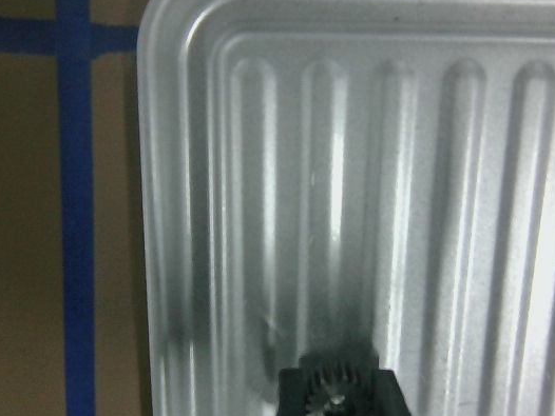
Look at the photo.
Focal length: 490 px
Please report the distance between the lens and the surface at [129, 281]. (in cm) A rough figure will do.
16 cm.

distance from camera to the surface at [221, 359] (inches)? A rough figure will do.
6 in.

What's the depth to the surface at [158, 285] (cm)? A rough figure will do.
16 cm.

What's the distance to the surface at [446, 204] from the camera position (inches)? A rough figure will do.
6 in.

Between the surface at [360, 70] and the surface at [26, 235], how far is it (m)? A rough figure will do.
0.12 m.

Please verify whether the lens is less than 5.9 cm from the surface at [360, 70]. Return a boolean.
False

